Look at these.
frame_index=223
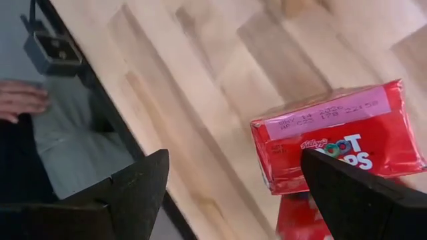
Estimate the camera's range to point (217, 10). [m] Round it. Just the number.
0.23
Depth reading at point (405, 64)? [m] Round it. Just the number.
0.19
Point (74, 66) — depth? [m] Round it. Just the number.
0.28
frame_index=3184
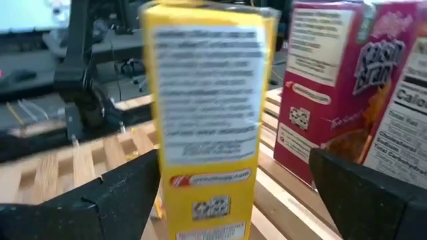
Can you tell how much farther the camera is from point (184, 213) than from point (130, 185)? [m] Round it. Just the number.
0.02
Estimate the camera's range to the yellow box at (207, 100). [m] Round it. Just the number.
0.08
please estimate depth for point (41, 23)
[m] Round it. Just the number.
2.44
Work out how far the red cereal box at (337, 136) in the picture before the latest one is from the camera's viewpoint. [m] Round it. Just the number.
0.12
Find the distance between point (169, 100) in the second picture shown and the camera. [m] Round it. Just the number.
0.07
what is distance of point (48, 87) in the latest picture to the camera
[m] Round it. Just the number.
0.74
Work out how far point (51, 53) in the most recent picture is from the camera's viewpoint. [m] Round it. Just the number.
1.09
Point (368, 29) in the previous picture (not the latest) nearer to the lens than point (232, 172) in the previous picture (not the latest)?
yes
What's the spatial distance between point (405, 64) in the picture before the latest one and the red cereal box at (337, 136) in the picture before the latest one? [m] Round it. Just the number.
0.13
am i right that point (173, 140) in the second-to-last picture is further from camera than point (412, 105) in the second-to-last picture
yes
